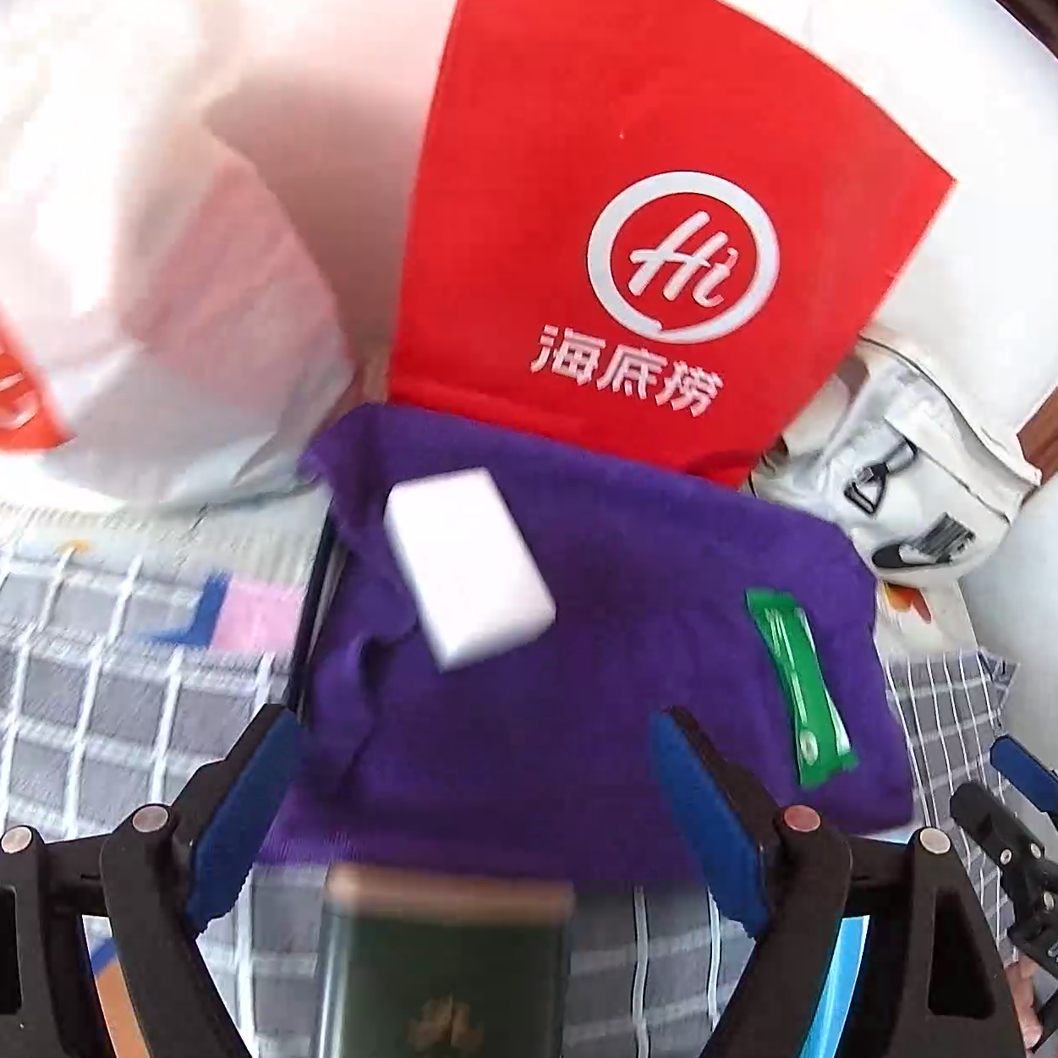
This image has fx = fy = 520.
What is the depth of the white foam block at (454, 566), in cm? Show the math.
True size ≈ 5.5 cm
Opposite edges: (408, 584), (523, 540)
Size in the image = √((523 - 408)² + (584 - 540)²) = 123 px
Depth = focal length · true size / size in the image = 520 · 5.5 / 123 = 23.3 cm
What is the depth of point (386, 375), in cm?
25.7
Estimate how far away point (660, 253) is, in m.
0.173
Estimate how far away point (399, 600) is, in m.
0.227
